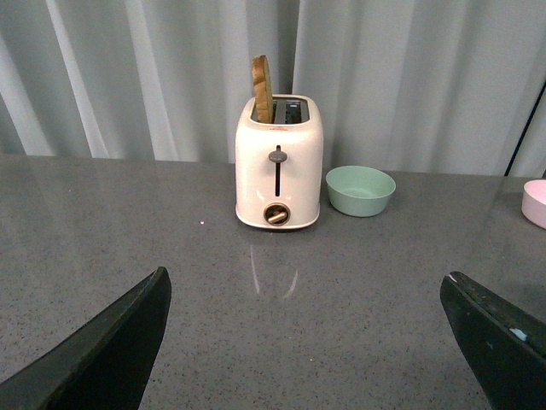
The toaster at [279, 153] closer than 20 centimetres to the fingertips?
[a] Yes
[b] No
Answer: [b]
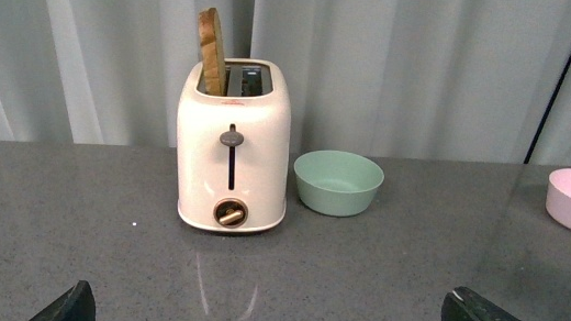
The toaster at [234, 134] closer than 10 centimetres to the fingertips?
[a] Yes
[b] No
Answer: [b]
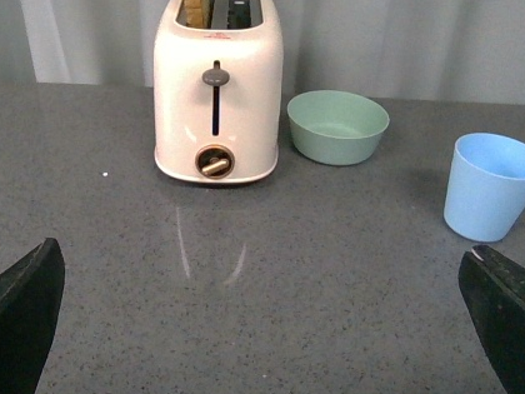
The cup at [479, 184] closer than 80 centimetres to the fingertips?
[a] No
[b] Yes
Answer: [b]
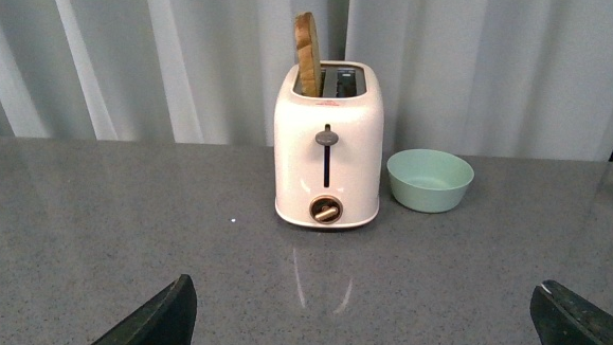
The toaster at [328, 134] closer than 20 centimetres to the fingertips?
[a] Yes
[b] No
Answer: [b]
